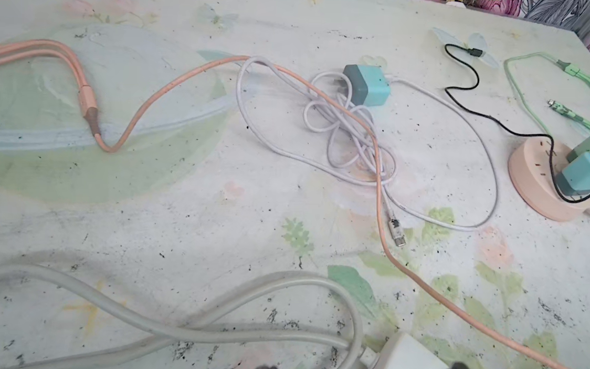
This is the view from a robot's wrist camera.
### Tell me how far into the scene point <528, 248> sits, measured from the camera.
33.5 centimetres or so.

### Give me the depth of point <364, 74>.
The depth is 39.0 centimetres.

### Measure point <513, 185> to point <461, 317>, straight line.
approx 18.4 centimetres

